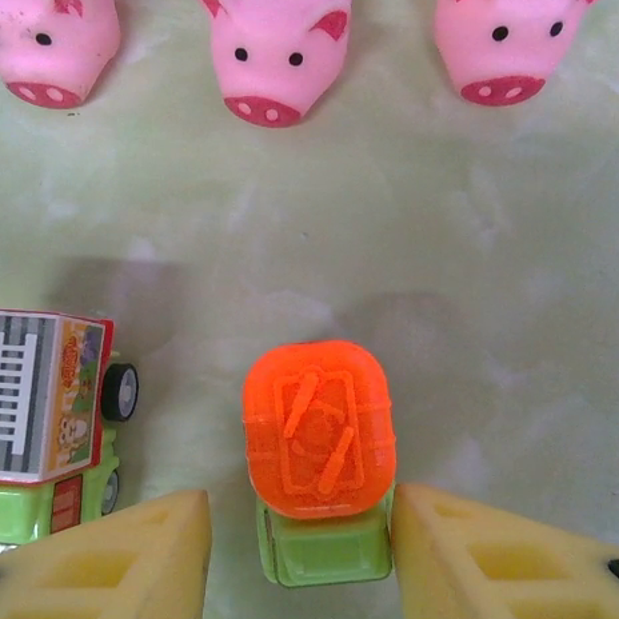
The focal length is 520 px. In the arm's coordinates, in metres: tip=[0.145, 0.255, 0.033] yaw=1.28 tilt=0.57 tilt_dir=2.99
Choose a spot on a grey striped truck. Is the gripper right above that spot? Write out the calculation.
Grey striped truck: at (3, 415)
Going straight down, the gripper lands at: (301, 512)
Gap right in the image ≈ -0.049 m
Gap up in the image ≈ 0.019 m
Image right, in the arm's axes = (cos(yaw), sin(yaw)) = (cos(1.28), sin(1.28)) = (0.287, 0.958)
Image up, in the arm's axes = (-sin(yaw), cos(yaw)) = (-0.958, 0.287)
Move = gap right · image right + gap up · image up = -0.049 · (0.287, 0.958) + 0.019 · (-0.958, 0.287) = (-0.032, -0.041) m
New position = tip + move = (0.145, 0.255) + (-0.032, -0.041) = (0.113, 0.214) m
Length of the move = √((-0.032)² + (-0.041)²) = 0.052 m
Lined up (within 0.02 m)? 0.052 ≥ 0.02, so no
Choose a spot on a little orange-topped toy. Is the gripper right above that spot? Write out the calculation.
Little orange-topped toy: at (319, 426)
Going straight down, the gripper lands at: (301, 512)
Gap right in the image ≈ 0.004 m
Gap up in the image ≈ 0.016 m
Image right, in the arm's axes = (cos(yaw), sin(yaw)) = (cos(1.28), sin(1.28)) = (0.287, 0.958)
Image up, in the arm's axes = (-sin(yaw), cos(yaw)) = (-0.958, 0.287)
Move = gap right · image right + gap up · image up = 0.004 · (0.287, 0.958) + 0.016 · (-0.958, 0.287) = (-0.014, 0.008) m
New position = tip + move = (0.145, 0.255) + (-0.014, 0.008) = (0.131, 0.263) m
Length of the move = √((-0.014)² + 0.008²) = 0.016 m
Lined up (within 0.02 m)? 0.016 < 0.02, so yes
